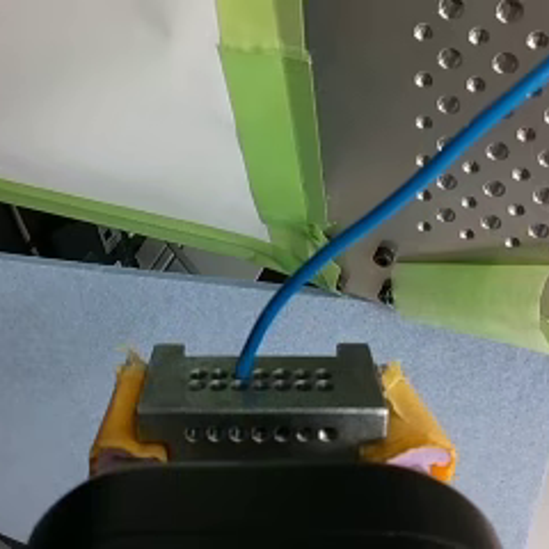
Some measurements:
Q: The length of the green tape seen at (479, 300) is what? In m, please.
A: Around 0.077 m long.
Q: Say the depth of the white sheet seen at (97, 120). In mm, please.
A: The white sheet seen at (97, 120) sits about 387 mm away.
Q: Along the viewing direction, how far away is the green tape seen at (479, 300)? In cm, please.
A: It's about 33.8 cm away.
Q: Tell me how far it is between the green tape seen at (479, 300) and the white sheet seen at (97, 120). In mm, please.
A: Around 227 mm.
